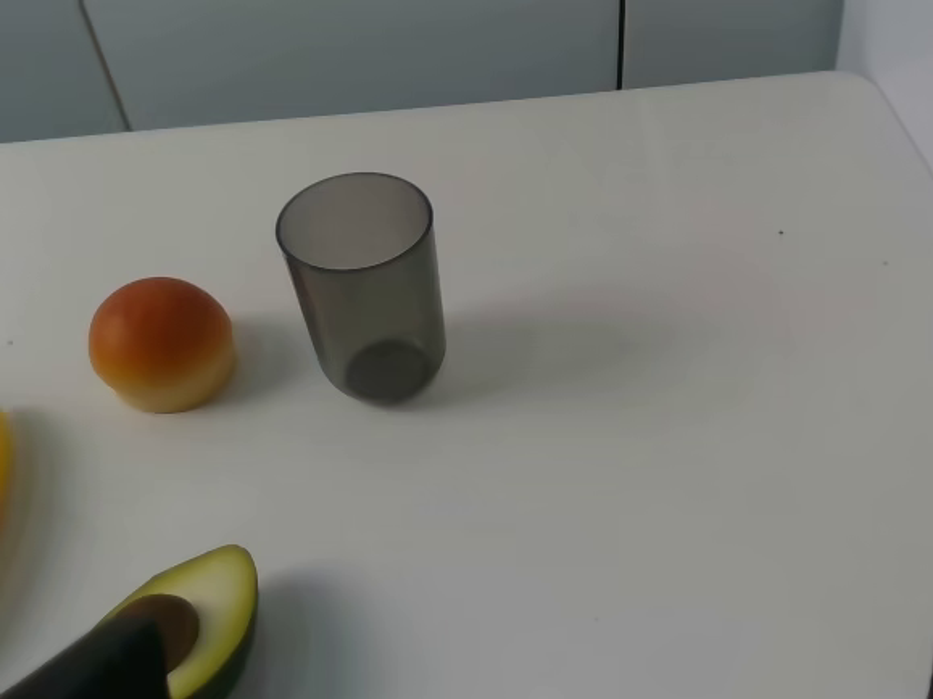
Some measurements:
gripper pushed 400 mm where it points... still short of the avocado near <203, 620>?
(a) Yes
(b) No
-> (b)
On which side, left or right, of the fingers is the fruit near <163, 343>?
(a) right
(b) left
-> (b)
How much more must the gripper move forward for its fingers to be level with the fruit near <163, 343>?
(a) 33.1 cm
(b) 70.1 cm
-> (a)
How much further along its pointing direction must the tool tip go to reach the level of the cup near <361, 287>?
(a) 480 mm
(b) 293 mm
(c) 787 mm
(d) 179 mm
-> (b)
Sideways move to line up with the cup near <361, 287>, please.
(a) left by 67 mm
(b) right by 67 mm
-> (a)
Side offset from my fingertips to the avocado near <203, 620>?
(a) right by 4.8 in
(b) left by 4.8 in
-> (b)
